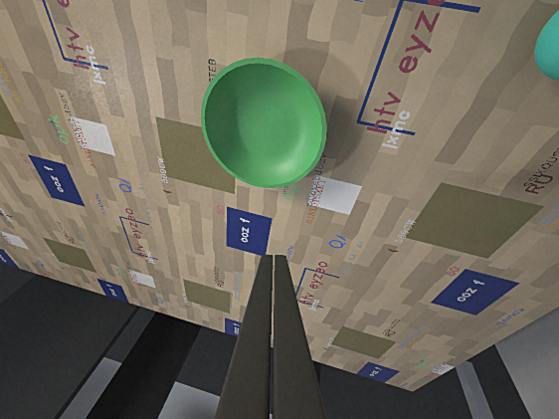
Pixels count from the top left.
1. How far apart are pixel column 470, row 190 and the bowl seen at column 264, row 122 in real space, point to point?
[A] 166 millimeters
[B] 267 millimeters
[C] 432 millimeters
[A] 166 millimeters
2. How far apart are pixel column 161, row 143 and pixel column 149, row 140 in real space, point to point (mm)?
12 millimeters
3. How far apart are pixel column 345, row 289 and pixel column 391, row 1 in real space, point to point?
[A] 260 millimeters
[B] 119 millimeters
[A] 260 millimeters
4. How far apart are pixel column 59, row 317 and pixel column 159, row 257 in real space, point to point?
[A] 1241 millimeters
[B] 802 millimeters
[A] 1241 millimeters
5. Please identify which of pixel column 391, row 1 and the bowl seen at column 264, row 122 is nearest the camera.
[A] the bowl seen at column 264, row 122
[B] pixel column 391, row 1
[B] pixel column 391, row 1
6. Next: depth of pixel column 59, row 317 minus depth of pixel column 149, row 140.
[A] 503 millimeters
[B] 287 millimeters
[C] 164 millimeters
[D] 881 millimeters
[D] 881 millimeters
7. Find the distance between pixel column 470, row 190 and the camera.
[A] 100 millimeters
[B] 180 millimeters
[B] 180 millimeters
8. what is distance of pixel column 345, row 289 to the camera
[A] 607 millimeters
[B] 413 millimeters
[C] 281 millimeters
[C] 281 millimeters
